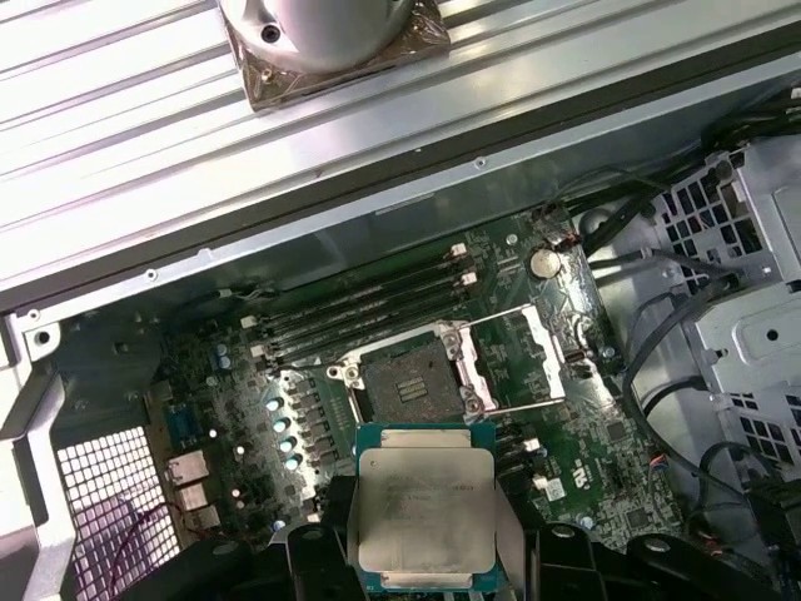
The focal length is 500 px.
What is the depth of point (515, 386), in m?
0.336
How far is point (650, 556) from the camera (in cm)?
10.2
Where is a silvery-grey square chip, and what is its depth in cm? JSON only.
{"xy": [427, 500], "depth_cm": 15.5}
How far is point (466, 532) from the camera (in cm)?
15.4
